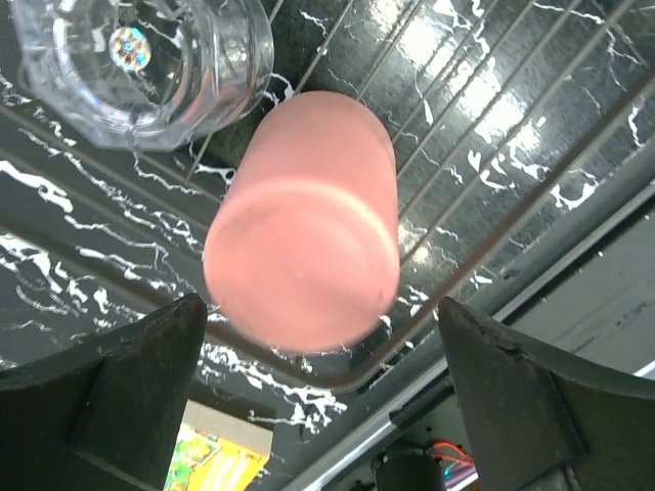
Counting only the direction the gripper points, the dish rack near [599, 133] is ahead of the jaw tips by 14 cm.
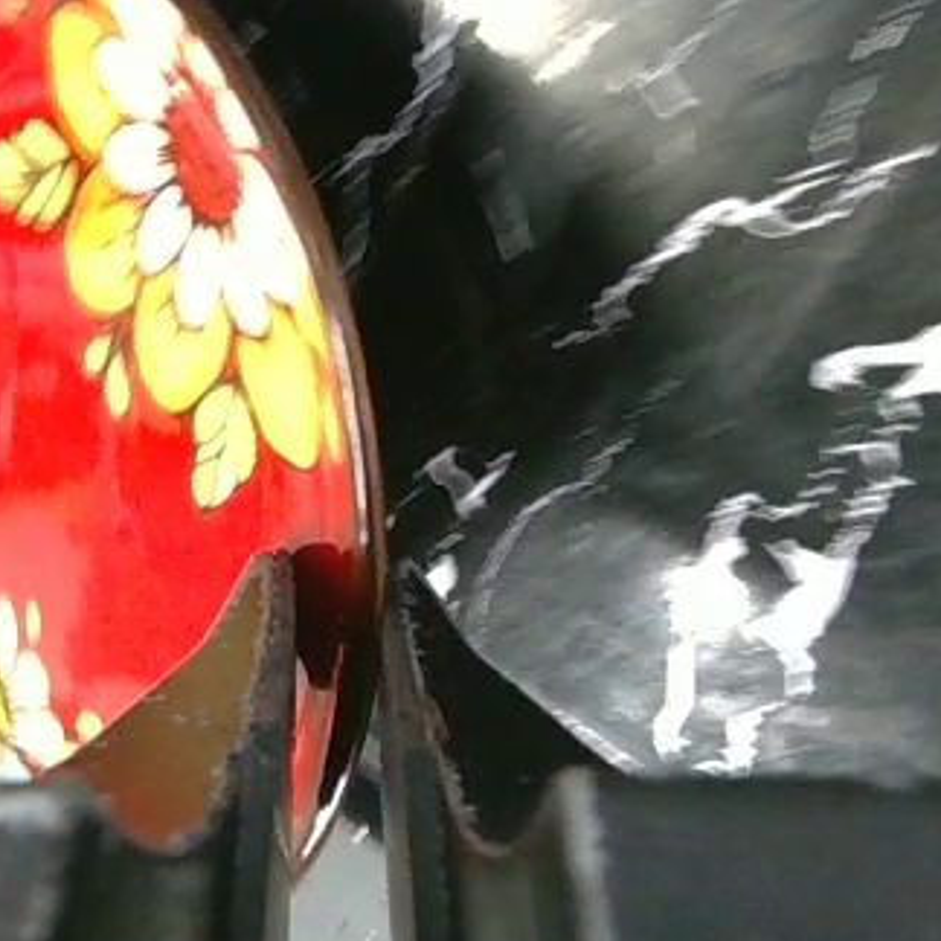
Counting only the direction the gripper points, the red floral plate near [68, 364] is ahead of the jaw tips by 4 cm.
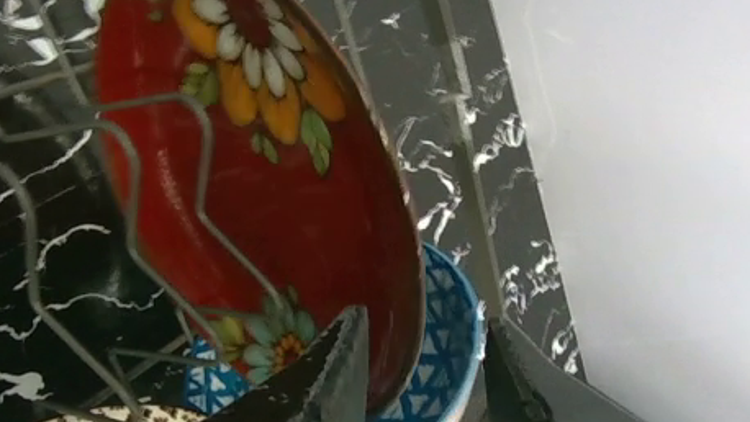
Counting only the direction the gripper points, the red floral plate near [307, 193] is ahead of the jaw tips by 5 cm.
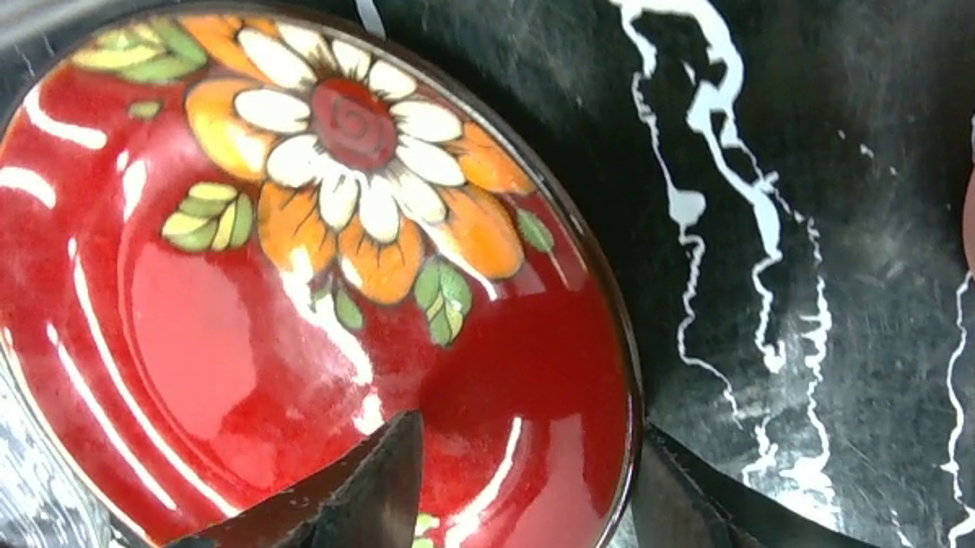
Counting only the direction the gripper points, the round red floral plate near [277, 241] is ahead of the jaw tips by 3 cm.
